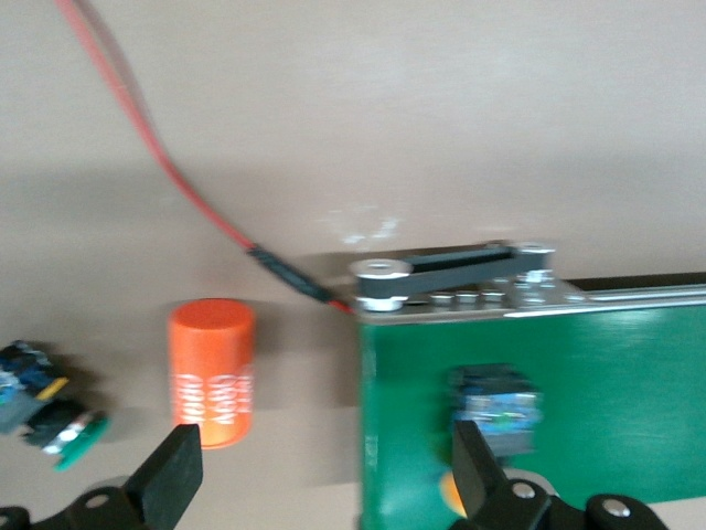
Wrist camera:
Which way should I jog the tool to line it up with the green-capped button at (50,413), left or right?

left

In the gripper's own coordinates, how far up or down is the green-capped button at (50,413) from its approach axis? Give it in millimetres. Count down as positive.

33

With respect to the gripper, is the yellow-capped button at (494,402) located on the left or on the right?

right

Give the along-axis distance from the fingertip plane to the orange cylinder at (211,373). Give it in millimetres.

78

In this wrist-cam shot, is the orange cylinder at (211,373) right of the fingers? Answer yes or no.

no

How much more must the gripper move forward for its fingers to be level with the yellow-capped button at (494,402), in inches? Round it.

3

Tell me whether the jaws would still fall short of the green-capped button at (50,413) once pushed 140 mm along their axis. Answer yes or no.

no

